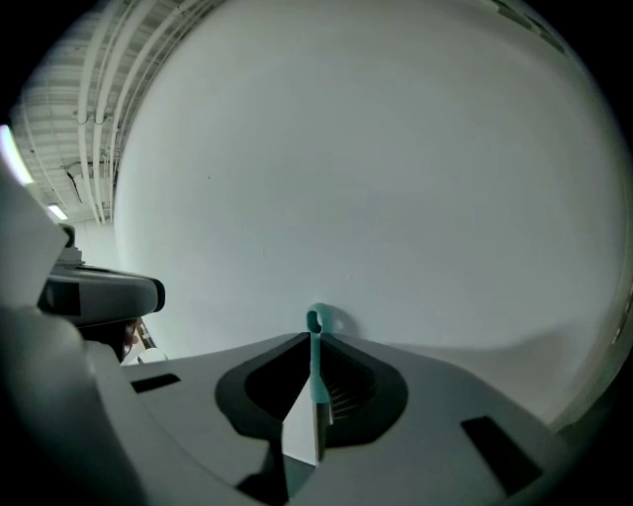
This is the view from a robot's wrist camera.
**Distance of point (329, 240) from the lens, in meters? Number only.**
0.108

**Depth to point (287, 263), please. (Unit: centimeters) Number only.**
12.5

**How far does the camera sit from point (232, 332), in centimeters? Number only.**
17.2

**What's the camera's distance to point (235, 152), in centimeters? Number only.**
12.4

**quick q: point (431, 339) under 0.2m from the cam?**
yes

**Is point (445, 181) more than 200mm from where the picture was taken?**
no

